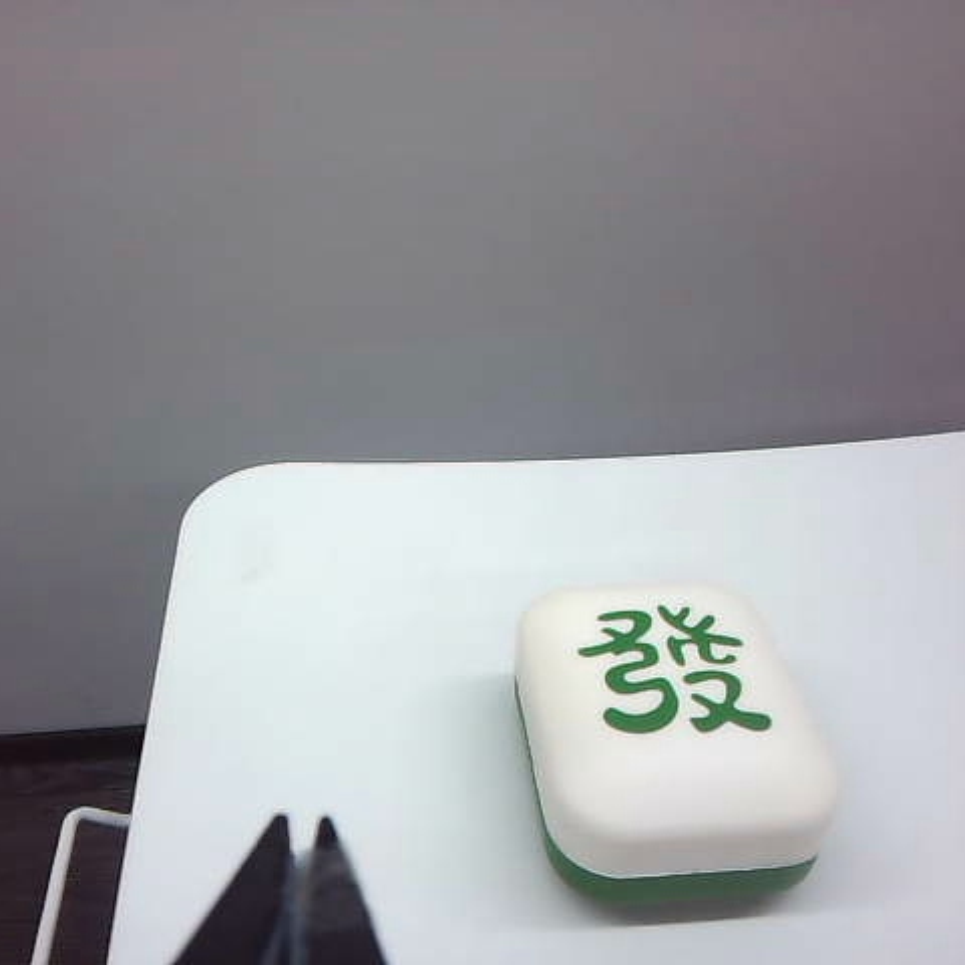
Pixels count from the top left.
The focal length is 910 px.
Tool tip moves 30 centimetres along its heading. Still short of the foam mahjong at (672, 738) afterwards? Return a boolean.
False
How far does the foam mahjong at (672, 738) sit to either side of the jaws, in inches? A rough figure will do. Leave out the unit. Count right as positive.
4
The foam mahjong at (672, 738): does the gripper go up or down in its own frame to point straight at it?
down
